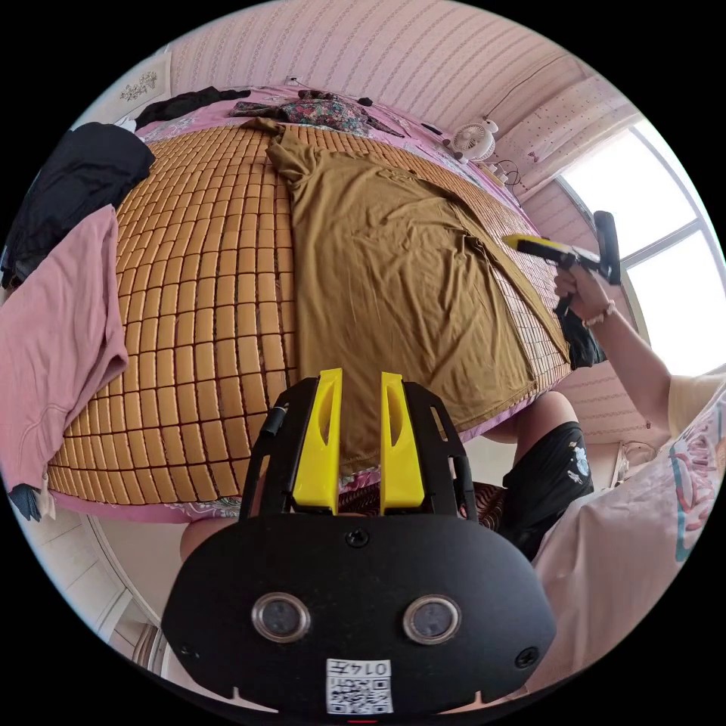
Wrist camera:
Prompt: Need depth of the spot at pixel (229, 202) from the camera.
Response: 254mm.

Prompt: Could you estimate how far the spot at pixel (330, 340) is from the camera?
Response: 274mm.

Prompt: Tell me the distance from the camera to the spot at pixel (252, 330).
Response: 234mm.

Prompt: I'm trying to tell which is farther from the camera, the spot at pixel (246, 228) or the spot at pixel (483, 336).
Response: The spot at pixel (483, 336).

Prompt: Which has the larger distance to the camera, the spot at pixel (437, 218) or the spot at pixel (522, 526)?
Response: The spot at pixel (437, 218).

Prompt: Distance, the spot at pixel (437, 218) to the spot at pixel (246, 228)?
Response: 460mm.

